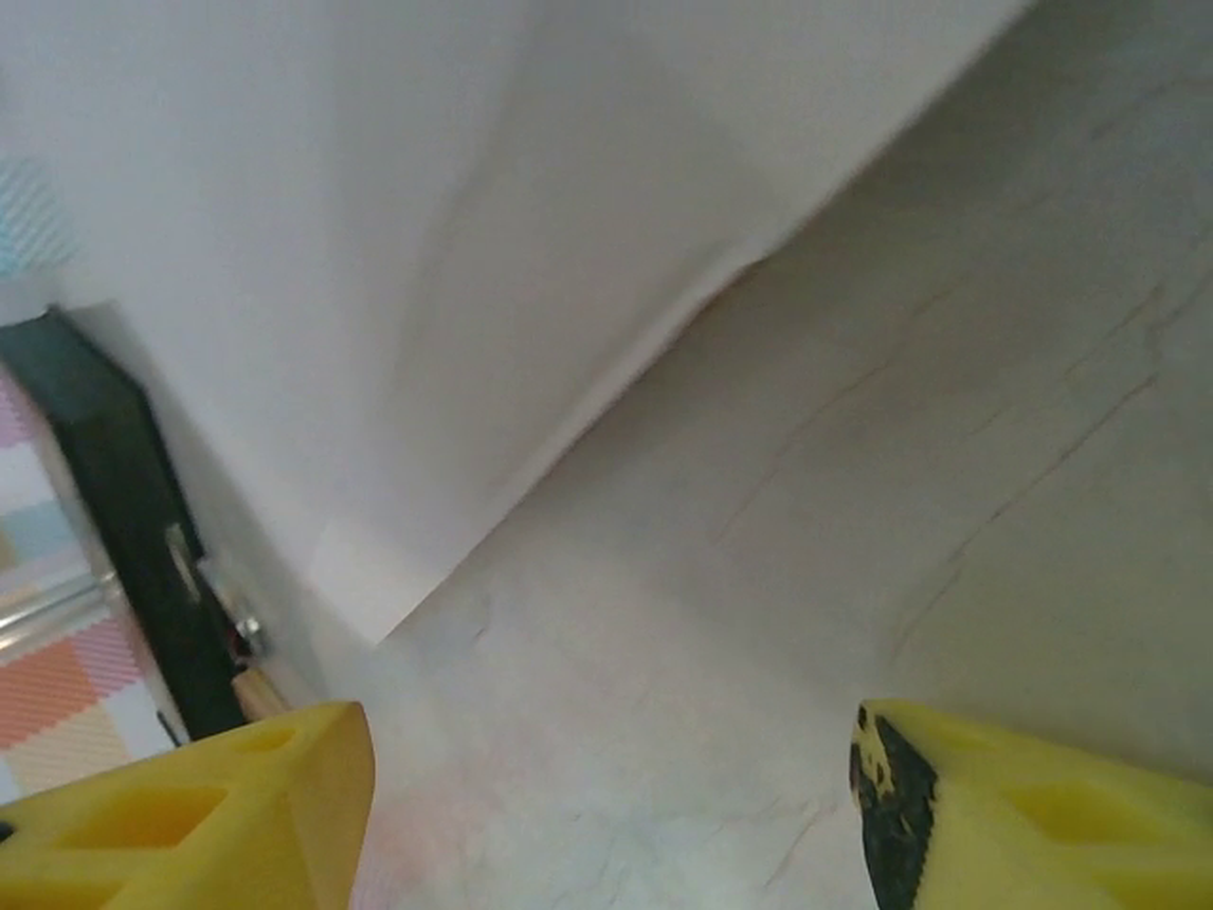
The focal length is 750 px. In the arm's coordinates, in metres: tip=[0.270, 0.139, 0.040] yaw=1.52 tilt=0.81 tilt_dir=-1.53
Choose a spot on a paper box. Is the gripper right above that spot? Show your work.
Paper box: pixel (380, 247)
Spot straight below the gripper: (756, 620)
Error right in the image ≈ -0.090 m
Error up in the image ≈ 0.040 m
Image right, in the arm's axes = (cos(yaw), sin(yaw)) = (cos(1.52), sin(1.52)) = (0.051, 0.999)
Image up, in the arm's axes = (-sin(yaw), cos(yaw)) = (-0.999, 0.051)
Move = error right × image right + error up × image up = -0.090 × (0.051, 0.999) + 0.040 × (-0.999, 0.051) = (-0.045, -0.088) m
Goal = tip + move = (0.270, 0.139) + (-0.045, -0.088) = (0.225, 0.051) m
Distance to move = √((-0.045)² + (-0.088)²) = 0.099 m
Lined up (within 0.02 m)? 0.099 ≥ 0.02, so no
